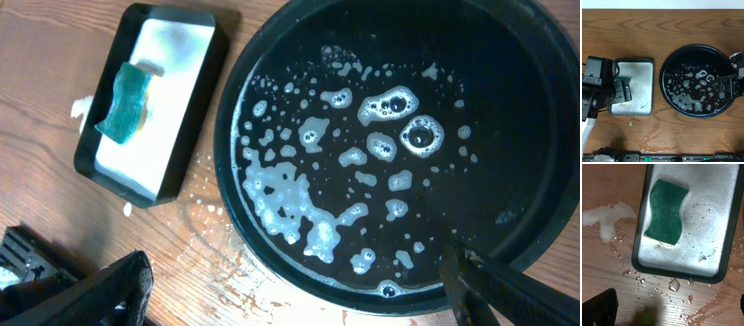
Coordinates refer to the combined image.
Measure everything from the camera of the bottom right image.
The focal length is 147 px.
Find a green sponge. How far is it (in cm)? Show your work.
Position in the image: (667, 211)
Endpoints: (661, 241), (670, 182)
Apparent span = √((670 − 661)² + (241 − 182)²) = 60 px
Real span ≈ 11.2 cm
Depth = focal length × real span / apparent span = 147 × 11.2 / 60 = 27.4 cm
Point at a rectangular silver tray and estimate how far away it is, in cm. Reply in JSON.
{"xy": [714, 231], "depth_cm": 31.1}
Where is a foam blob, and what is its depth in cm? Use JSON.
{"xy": [607, 217], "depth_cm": 30.3}
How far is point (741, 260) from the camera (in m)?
0.333
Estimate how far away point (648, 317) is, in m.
0.330
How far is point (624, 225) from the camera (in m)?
0.307
